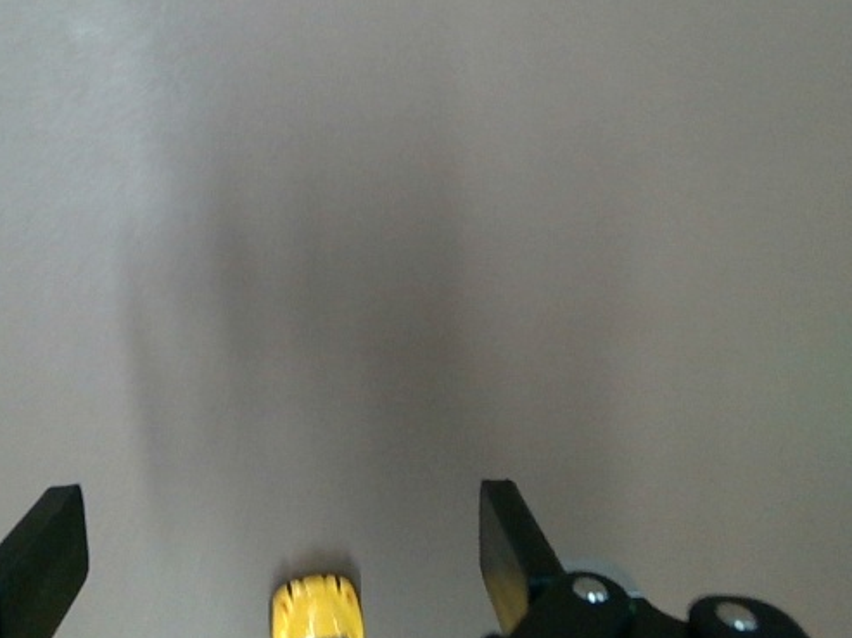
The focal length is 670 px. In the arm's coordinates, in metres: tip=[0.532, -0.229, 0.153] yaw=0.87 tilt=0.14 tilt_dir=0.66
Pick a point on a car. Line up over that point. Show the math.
Car: at (315, 619)
Going straight down, the gripper lands at: (258, 325)
Offset right in the image: about 0.022 m
Offset up in the image: about -0.137 m
Image right, in the arm's axes = (cos(yaw), sin(yaw)) = (cos(0.87), sin(0.87)) = (0.645, 0.764)
Image up, in the arm's axes = (-sin(yaw), cos(yaw)) = (-0.764, 0.645)
Move = offset right * image right + offset up * image up = 0.022 * (0.645, 0.764) + (-0.137) * (-0.764, 0.645) = (0.119, -0.072) m
Target = tip + move = (0.532, -0.229) + (0.119, -0.072) = (0.651, -0.301) m
Distance to move = sqrt(0.119^2 + (-0.072)^2) = 0.139 m
Lined up before moving (within 0.02 m)? 0.139 >= 0.02, so no
